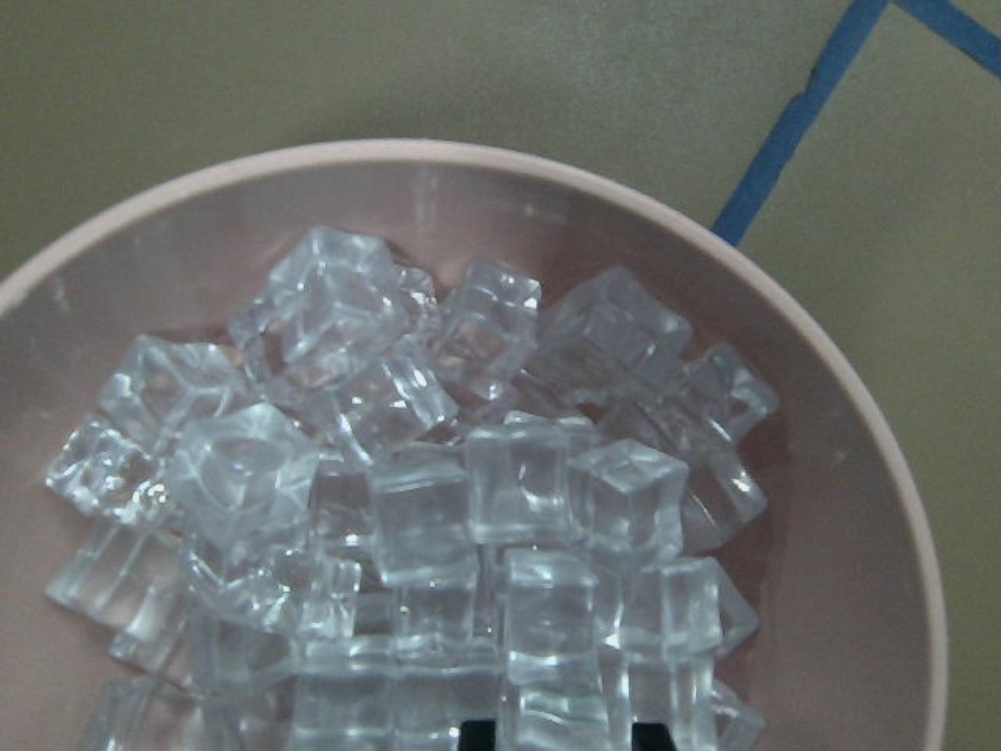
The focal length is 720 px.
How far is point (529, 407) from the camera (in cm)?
17.7
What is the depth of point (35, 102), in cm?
20.8
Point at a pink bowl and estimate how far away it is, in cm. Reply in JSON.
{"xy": [842, 668], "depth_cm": 15.9}
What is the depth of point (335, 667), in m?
0.166
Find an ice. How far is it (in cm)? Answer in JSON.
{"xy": [516, 462], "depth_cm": 16.4}
